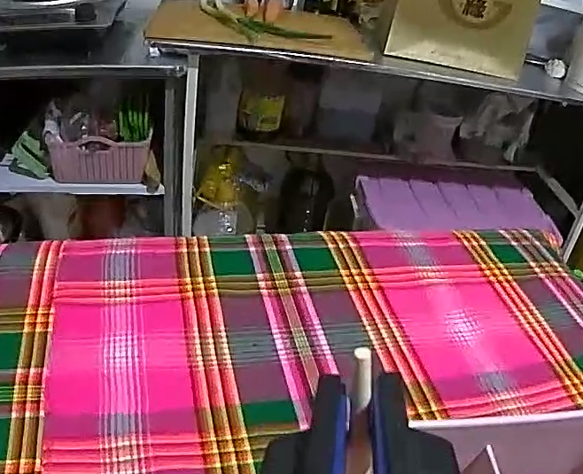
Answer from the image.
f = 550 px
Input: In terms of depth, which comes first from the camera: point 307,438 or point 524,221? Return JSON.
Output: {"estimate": "point 307,438"}
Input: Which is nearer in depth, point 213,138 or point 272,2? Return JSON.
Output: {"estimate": "point 272,2"}
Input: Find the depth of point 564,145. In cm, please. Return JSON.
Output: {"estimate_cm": 142.4}
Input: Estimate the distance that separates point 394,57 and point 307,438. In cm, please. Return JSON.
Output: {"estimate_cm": 104.6}
